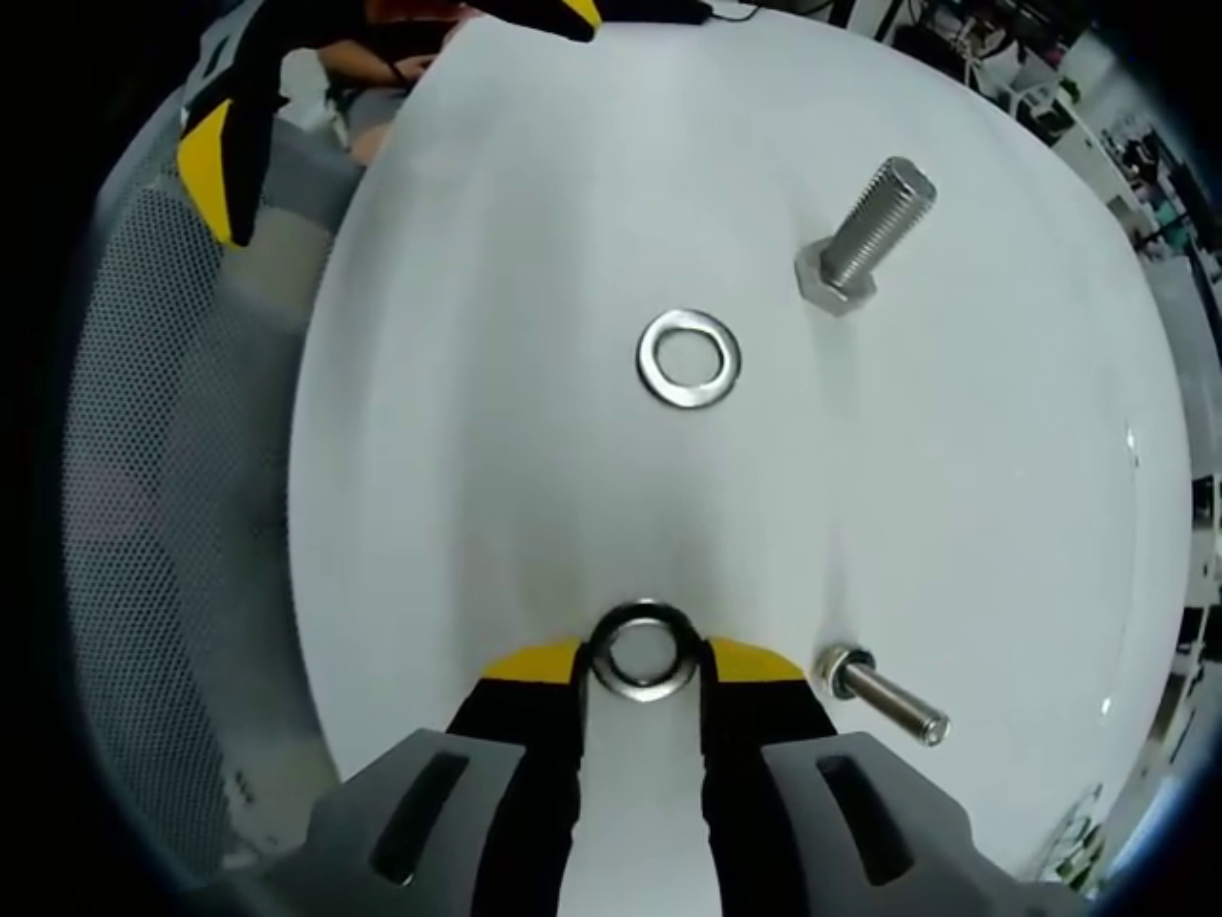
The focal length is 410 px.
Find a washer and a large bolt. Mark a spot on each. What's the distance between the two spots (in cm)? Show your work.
Washer: at (680, 319), depth: about 13.4 cm
Large bolt: at (833, 266), depth: about 11.8 cm
Gap in the image plane: about 5.8 cm
Depth gap = 13.4 - 11.8 = 1.6 cm
Distance = sqrt(gap in the image plane^2 + depth gap^2) = sqrt(5.8^2 + 1.6^2) = 6.0 cm
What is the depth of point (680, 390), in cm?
13.0
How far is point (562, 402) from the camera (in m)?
0.133
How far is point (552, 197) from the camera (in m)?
0.144
